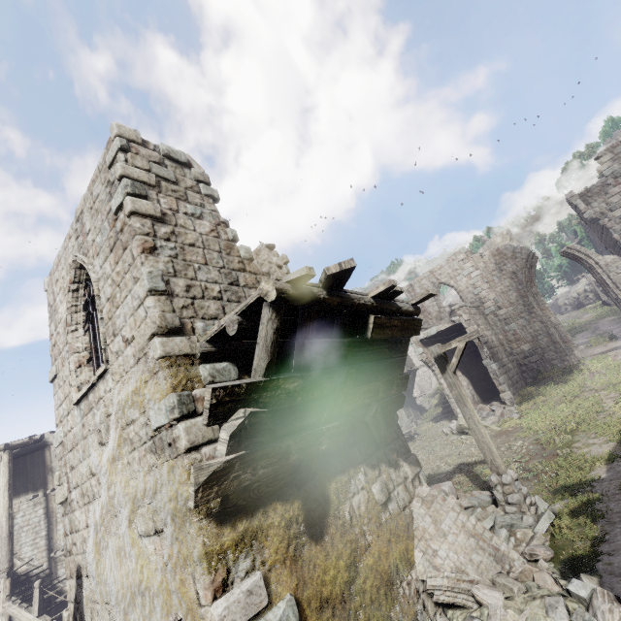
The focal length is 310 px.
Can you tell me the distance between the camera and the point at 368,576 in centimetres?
520

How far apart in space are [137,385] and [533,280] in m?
25.2

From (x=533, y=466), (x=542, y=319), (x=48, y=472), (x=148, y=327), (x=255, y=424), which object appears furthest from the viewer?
(x=542, y=319)

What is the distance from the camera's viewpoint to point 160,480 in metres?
4.39

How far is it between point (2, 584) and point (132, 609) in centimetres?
1531

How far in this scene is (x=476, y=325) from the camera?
67.2 feet

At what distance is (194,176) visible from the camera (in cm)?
734

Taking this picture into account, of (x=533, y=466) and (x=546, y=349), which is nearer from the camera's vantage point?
(x=533, y=466)

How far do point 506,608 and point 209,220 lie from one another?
30.0 ft

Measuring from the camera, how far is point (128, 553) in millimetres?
4906

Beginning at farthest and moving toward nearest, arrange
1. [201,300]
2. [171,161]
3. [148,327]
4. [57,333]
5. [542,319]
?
[542,319]
[57,333]
[171,161]
[201,300]
[148,327]

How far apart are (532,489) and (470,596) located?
4.73 m

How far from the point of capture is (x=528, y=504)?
24.3ft

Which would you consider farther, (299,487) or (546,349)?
(546,349)

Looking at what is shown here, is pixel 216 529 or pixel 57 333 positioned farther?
pixel 57 333

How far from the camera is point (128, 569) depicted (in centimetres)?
488

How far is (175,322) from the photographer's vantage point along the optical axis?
16.3 feet

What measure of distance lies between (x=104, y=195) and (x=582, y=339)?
108ft

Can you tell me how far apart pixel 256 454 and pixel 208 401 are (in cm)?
127

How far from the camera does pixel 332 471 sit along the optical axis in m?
5.82

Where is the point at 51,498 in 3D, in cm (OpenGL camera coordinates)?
(-1364, -990, -1638)

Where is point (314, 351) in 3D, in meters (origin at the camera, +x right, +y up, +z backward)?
(0.07, -0.64, -4.82)

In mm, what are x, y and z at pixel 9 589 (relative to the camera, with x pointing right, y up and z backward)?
(-12932, -11974, -13328)
